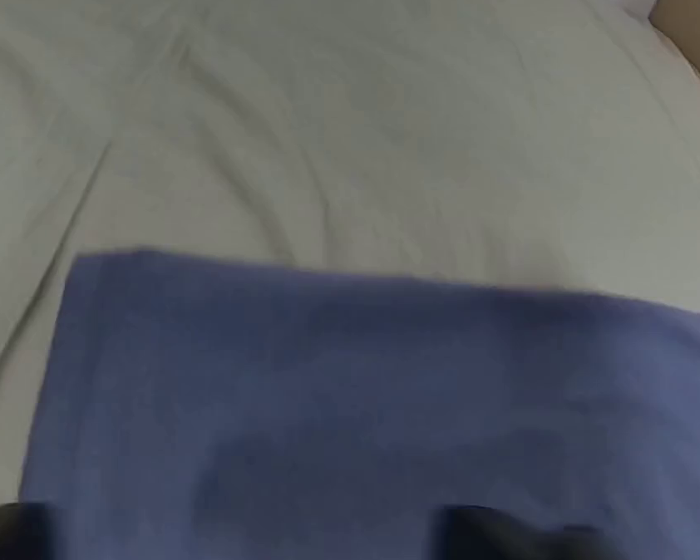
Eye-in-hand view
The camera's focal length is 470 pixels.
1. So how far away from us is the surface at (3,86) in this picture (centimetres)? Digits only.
23.7
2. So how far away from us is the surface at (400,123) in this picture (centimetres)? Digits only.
29.1
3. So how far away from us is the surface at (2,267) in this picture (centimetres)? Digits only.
16.7
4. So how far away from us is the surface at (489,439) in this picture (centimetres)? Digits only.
18.1
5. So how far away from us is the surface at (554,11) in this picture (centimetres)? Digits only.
58.2
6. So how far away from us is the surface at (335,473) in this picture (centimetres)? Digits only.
15.7
